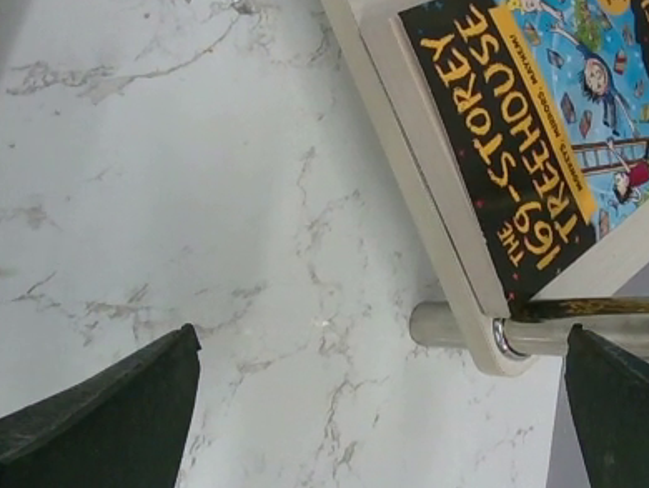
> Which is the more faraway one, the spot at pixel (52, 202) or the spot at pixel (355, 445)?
Between the spot at pixel (52, 202) and the spot at pixel (355, 445), the object deeper in the scene is the spot at pixel (355, 445).
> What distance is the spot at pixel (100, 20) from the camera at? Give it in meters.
Along the camera's viewing axis, the spot at pixel (100, 20) is 0.276 m out.
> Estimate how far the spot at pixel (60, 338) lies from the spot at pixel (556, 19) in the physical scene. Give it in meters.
The direct distance between the spot at pixel (556, 19) and the spot at pixel (60, 338) works out to 0.247 m.
